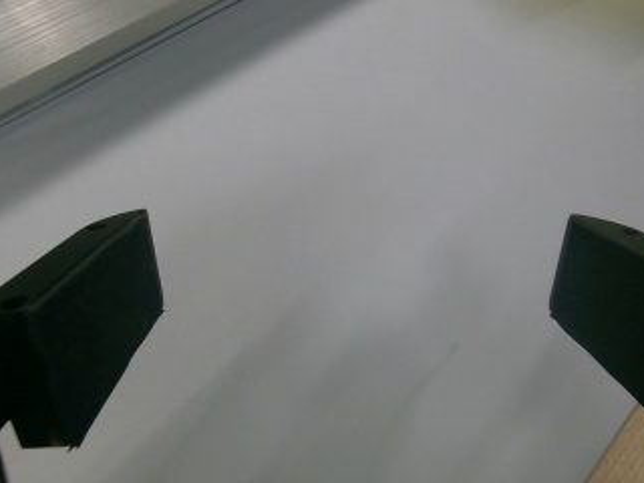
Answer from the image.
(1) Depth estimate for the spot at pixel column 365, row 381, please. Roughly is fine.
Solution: 0.13 metres
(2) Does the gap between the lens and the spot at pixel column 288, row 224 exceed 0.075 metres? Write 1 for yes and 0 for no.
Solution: 1
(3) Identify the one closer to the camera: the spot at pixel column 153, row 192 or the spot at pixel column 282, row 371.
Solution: The spot at pixel column 282, row 371
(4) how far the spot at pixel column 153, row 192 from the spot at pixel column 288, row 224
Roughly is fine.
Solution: 0.05 metres
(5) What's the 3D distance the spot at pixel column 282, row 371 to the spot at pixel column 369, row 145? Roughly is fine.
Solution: 0.10 metres
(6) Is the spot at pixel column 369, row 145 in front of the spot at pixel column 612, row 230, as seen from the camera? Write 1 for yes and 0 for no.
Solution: 0
